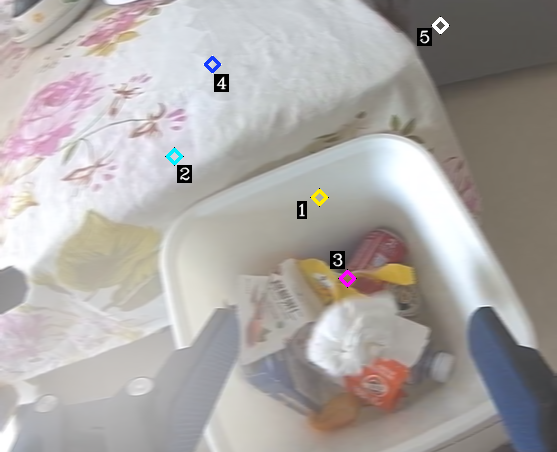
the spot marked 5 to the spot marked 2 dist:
16.4 inches
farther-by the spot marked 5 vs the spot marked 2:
6.9 inches
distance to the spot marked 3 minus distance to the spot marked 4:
2.4 inches
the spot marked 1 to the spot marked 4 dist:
5.9 inches
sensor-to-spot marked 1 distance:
12.1 inches
